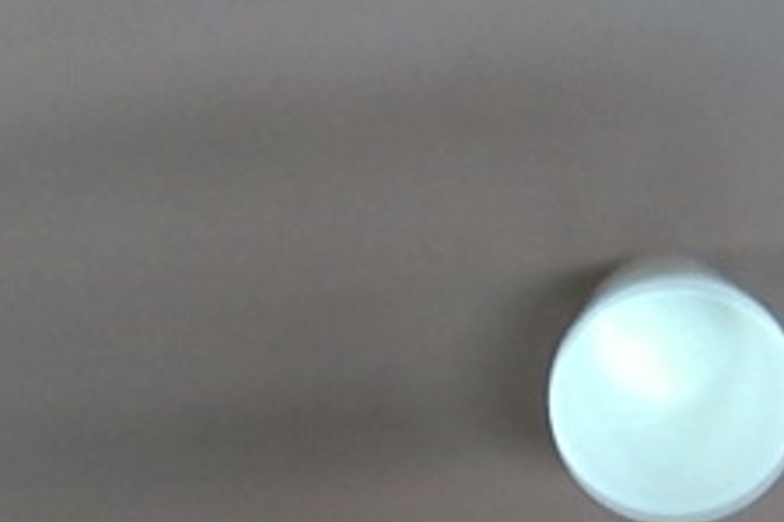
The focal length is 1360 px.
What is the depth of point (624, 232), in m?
0.480
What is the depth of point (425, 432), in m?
0.506
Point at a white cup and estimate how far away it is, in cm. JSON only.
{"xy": [677, 387], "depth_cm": 45.3}
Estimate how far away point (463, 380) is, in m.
0.499
